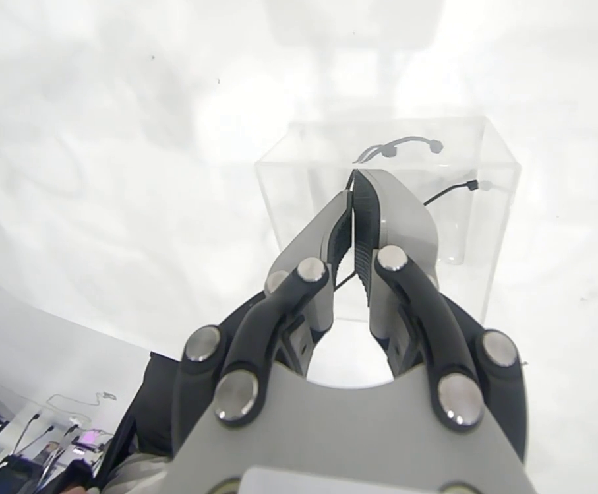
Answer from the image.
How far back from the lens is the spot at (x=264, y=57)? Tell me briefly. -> The estimated depth of the spot at (x=264, y=57) from the camera is 11.9 centimeters.
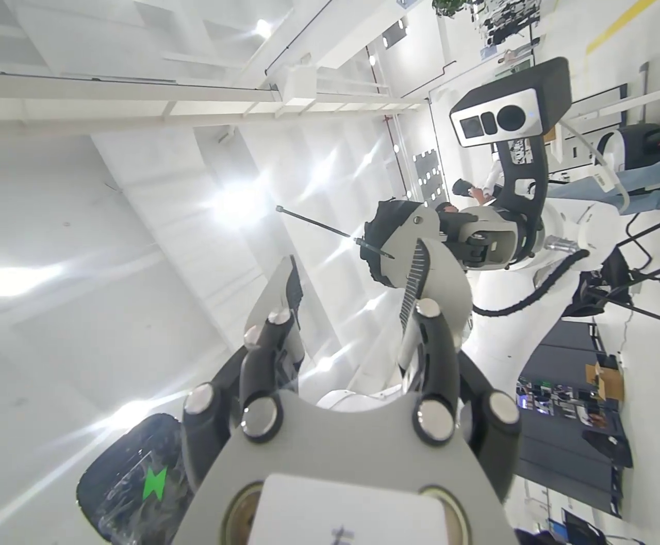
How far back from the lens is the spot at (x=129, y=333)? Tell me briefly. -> The estimated depth of the spot at (x=129, y=333) from the camera is 360.0 centimeters.
